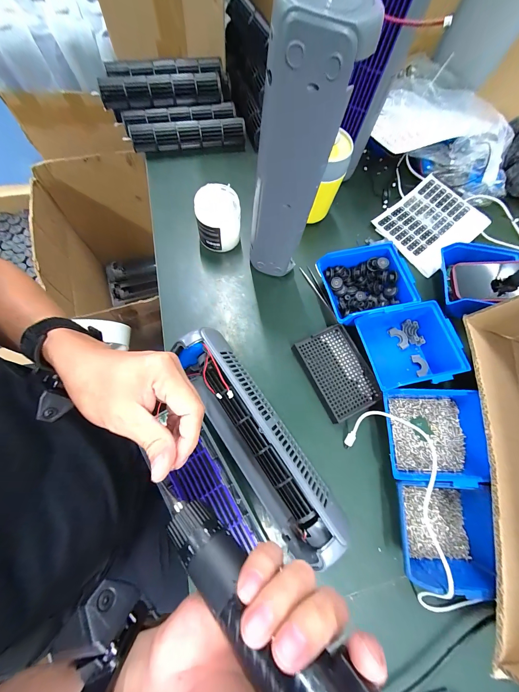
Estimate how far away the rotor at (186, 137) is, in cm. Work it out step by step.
Edges: (130, 139), (245, 132)
True size ≈ 24.0 cm
Apparent size = √((245 − 130)² + (139 − 132)²) = 115 px
Focal length ≈ 260 px
Distance from the camera = focal length × true size ÷ apparent size = 260 × 24.0 ÷ 115 = 54.3 cm
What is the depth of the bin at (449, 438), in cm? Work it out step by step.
Edges: (387, 438), (485, 438)
True size ≈ 13.6 cm
Apparent size = 485 − 387 = 98 px
Distance from the camera = focal length × true size ÷ apparent size = 260 × 13.6 ÷ 98 = 36.1 cm
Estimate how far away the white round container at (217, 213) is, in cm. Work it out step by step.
Edges: (217, 183), (217, 252)
True size ≈ 12.2 cm
Apparent size = 252 − 183 = 69 px
Distance from the camera = focal length × true size ÷ apparent size = 260 × 12.2 ÷ 69 = 46.0 cm
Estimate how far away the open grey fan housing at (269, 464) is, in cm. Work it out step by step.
Edges: (192, 330), (329, 567)
True size ≈ 34.9 cm
Apparent size = √((329 − 192)² + (567 − 330)²) = 274 px
Distance from the camera = focal length × true size ÷ apparent size = 260 × 34.9 ÷ 274 = 33.1 cm
